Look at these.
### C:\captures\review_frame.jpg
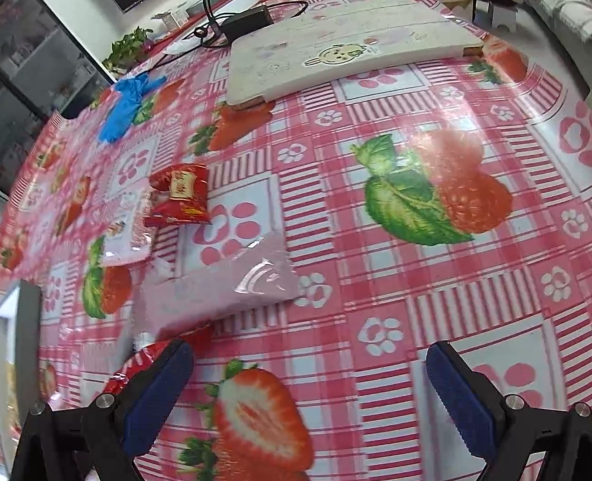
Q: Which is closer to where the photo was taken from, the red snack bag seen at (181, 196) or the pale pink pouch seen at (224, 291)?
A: The pale pink pouch sits closer.
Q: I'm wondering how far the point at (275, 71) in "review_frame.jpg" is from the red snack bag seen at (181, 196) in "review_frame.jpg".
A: Looks like 5.8 inches.
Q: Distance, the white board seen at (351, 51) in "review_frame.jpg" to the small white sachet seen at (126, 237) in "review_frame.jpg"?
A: Roughly 9.3 inches.
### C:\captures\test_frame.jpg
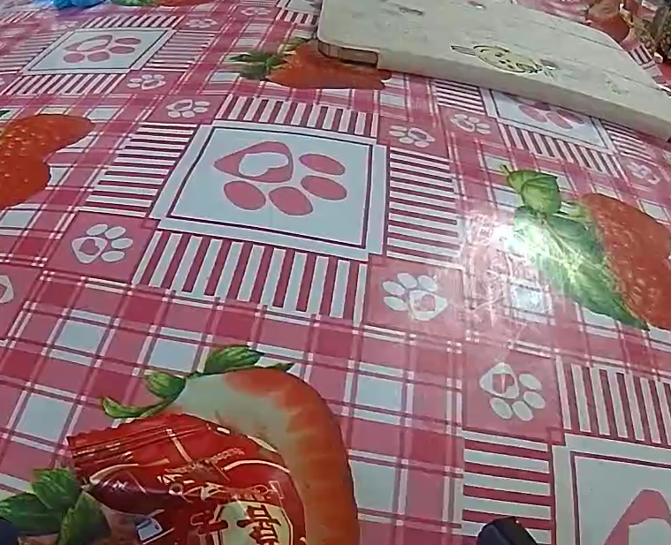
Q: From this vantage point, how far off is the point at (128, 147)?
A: That's 7.9 inches.
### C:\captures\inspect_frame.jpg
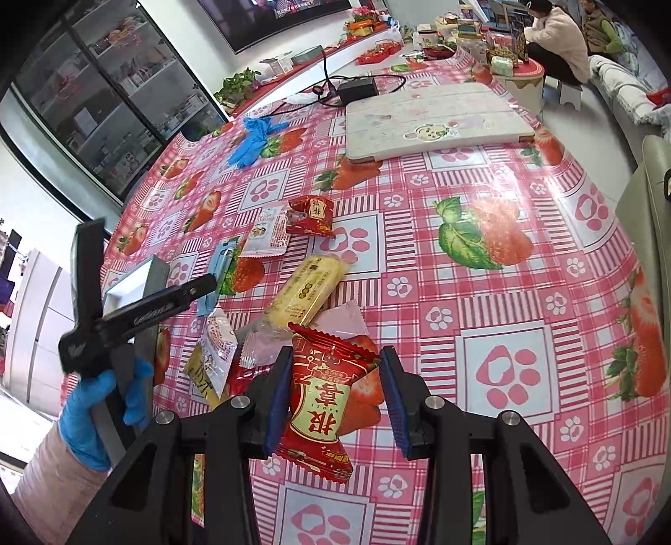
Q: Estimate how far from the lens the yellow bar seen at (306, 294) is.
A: About 7.5 inches.
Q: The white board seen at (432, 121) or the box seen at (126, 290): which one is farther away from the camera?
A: The box.
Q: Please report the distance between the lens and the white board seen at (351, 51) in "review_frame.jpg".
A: Estimated at 8.0 inches.
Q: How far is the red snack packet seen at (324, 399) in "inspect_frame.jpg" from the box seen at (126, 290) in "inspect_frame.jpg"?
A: About 18.6 inches, straight-line.
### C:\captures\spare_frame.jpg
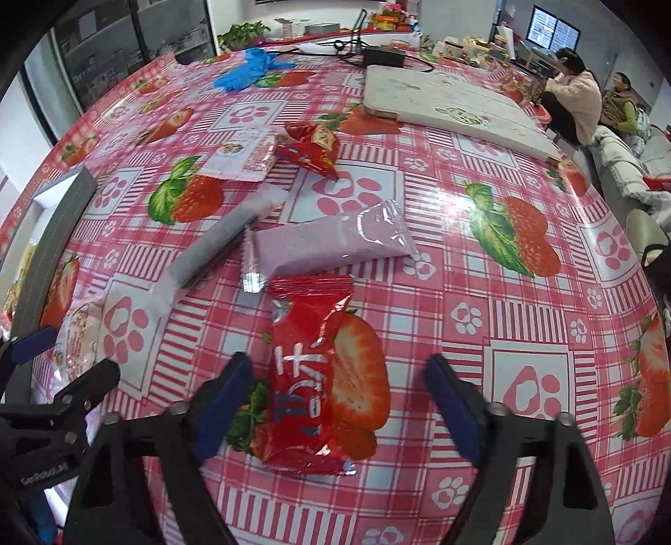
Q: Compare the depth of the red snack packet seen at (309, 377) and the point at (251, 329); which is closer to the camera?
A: Should be the red snack packet seen at (309, 377).
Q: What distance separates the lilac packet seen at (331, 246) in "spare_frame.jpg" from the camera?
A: Maybe 5.1 inches.
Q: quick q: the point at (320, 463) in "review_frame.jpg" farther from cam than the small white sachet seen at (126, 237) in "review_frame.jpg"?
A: no
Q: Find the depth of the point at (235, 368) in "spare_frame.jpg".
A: Around 3.7 inches.
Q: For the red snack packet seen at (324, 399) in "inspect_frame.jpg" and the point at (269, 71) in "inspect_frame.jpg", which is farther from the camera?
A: The point at (269, 71) in "inspect_frame.jpg" lies farther out.
